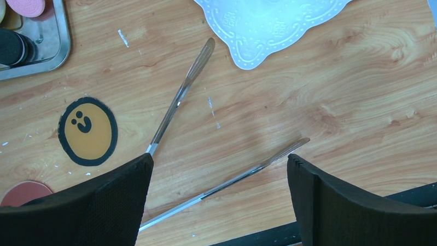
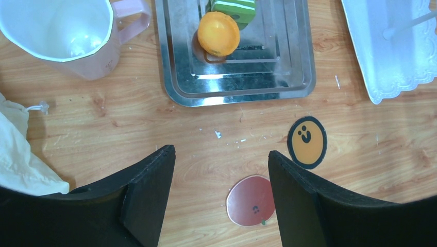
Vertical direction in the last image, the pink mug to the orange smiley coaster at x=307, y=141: down.
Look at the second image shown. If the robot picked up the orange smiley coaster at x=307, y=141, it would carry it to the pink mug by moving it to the left in the frame.
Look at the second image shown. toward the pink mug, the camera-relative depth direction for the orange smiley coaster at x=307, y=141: closer
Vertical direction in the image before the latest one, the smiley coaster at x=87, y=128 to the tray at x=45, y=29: up.
